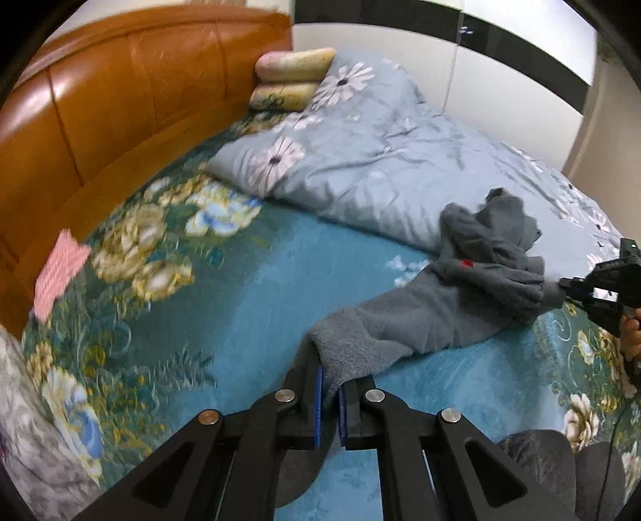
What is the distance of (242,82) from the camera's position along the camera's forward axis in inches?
29.07

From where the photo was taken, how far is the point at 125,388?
23.1 centimetres

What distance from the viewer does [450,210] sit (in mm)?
386

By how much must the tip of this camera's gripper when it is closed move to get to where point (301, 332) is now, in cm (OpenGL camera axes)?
(-2.8, -3.6, -18.3)

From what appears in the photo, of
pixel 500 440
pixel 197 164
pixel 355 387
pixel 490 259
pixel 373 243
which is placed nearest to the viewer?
pixel 355 387

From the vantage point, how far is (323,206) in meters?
0.439

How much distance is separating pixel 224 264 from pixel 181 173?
40.9 cm

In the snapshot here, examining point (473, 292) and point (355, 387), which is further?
point (473, 292)

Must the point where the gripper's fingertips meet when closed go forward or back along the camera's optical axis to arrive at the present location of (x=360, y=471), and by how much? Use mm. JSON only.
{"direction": "forward", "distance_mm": 69}

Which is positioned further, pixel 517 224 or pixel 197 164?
pixel 197 164

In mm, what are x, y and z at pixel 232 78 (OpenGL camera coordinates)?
(-357, 780, -674)

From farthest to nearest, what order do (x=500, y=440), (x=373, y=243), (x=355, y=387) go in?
1. (x=373, y=243)
2. (x=500, y=440)
3. (x=355, y=387)

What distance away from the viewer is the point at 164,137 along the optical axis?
0.541m

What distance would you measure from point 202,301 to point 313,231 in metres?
0.222

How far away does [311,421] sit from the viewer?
7.2cm

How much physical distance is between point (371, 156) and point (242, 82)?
732 millimetres

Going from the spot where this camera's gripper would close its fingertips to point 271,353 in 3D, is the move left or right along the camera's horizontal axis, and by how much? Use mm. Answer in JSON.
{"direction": "left", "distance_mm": 65}

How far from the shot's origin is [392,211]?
40.7cm

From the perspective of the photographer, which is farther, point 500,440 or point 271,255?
point 271,255

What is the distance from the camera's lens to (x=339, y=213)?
432 millimetres

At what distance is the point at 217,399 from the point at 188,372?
54mm

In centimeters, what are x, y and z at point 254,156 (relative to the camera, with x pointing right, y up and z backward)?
(-14.8, 26.0, -46.6)

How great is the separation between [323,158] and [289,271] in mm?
236

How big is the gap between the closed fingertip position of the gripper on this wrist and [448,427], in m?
0.082

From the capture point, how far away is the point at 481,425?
8.72 inches

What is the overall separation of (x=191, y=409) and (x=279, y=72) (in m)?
1.150

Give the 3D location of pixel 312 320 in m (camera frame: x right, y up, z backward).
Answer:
(-0.015, -0.056, -0.327)
